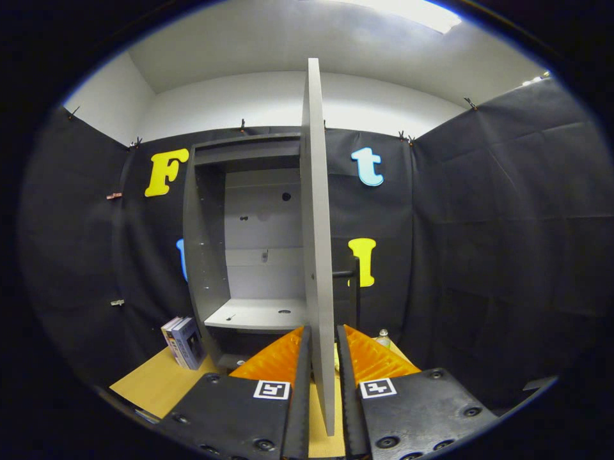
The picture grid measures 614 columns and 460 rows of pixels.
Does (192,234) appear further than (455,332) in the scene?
No

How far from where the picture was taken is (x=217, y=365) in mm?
499

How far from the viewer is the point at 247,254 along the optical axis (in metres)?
0.799

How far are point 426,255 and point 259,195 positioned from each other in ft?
2.822

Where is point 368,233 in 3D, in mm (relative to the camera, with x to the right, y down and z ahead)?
(296, 18, 989)

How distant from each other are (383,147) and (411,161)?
19.0cm

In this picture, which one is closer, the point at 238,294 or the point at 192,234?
the point at 192,234

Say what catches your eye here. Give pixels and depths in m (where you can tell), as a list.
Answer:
- small box (185,342): 0.573 m
- tan counter (156,383)
- shelf (258,315): 0.597 m
- shoe cabinet door (316,243)
- dark handle (354,281)
- little bottle (383,337): 0.627 m

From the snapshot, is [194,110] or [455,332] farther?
[194,110]

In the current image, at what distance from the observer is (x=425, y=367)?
29.61 inches

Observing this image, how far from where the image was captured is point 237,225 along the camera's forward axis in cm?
80.1

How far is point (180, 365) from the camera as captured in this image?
21.00 inches

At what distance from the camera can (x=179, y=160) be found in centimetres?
86.5

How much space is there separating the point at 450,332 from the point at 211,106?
1852mm

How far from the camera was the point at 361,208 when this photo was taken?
3.257 ft

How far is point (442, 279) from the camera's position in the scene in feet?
2.635

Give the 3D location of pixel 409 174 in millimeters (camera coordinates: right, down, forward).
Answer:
(559, -363, 1023)

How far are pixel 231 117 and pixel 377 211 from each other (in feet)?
3.187
